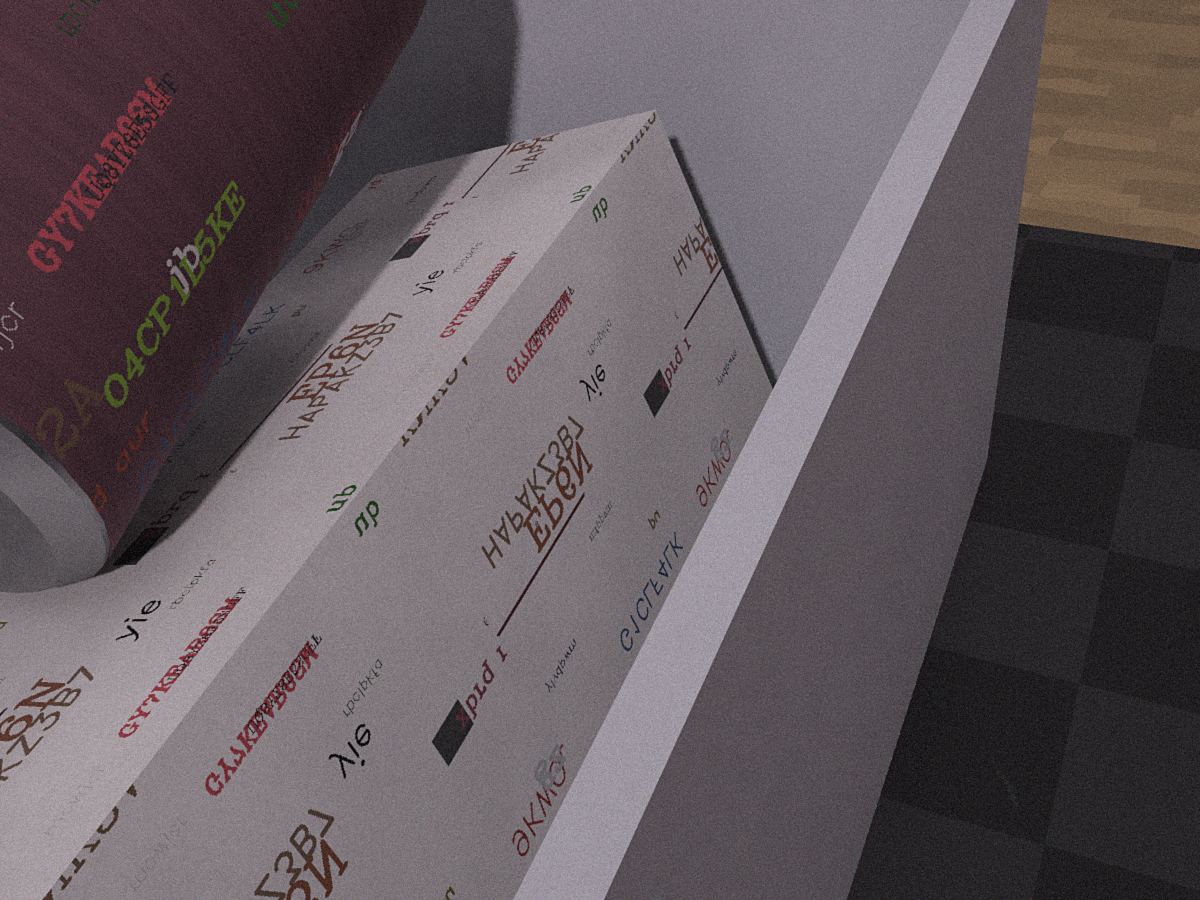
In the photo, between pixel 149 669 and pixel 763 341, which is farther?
pixel 763 341

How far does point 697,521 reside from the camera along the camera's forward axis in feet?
0.80

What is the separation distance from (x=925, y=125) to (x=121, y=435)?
0.338ft

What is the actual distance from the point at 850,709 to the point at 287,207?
3.98 inches

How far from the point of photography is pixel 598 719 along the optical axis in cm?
21.3

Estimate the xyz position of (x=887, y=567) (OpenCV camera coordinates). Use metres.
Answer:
(0.039, 0.016, 0.189)

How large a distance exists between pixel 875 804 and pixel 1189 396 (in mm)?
133

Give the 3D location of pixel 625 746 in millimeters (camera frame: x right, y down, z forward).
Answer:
(2, 22, 103)

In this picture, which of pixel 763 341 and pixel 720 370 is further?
pixel 763 341

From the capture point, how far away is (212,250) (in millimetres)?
170

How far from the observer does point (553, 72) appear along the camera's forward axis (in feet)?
0.89

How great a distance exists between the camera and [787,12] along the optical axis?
24.3cm

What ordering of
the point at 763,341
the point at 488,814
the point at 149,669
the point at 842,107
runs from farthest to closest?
the point at 763,341 > the point at 842,107 > the point at 488,814 > the point at 149,669

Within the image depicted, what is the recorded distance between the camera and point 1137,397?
308 millimetres

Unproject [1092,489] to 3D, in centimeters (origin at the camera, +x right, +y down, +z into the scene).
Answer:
(10.3, 0.8, 28.8)

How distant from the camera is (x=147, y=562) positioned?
0.593ft

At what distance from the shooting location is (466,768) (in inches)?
7.33

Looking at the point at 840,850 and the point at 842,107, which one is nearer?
the point at 840,850

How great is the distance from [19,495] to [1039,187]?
4.862ft

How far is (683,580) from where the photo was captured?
4.55 inches

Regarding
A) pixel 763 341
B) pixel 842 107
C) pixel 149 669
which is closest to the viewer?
pixel 149 669

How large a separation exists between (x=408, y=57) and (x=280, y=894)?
181mm
